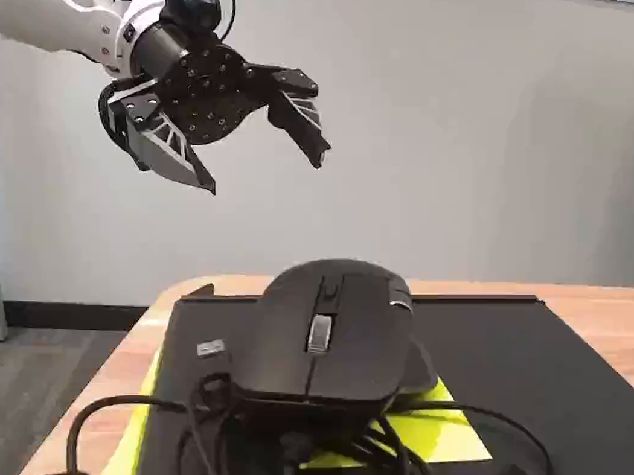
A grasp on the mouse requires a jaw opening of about 5.6 cm.
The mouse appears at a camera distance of 19.2 cm.
